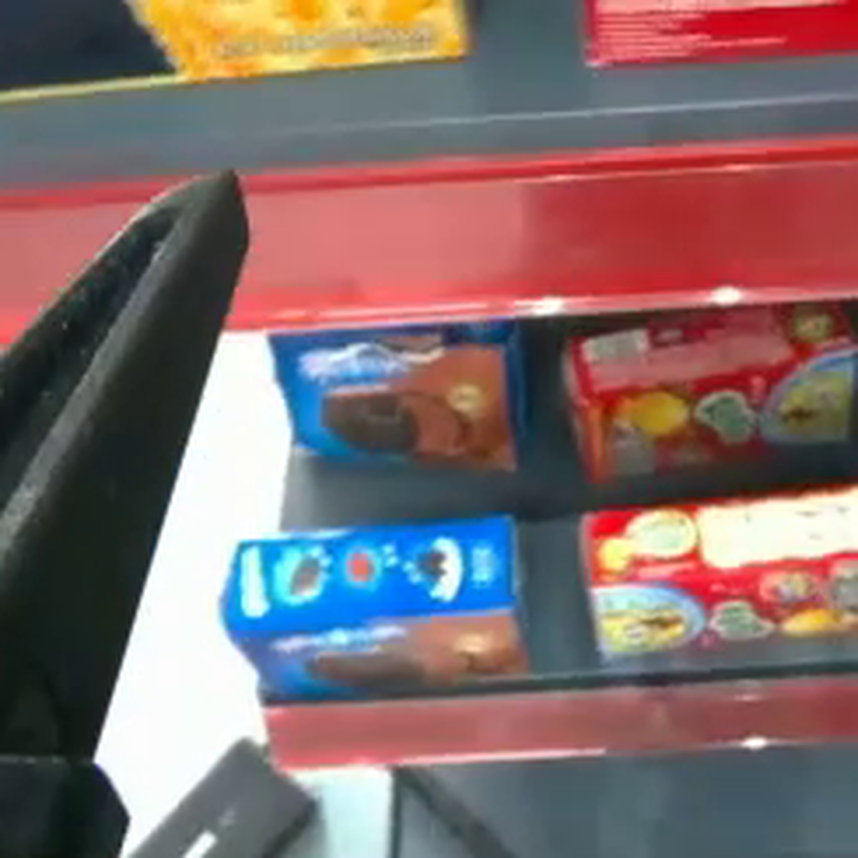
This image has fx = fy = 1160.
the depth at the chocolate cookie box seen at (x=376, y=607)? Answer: 52.5 centimetres
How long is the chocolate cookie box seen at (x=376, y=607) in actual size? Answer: 13.2 centimetres
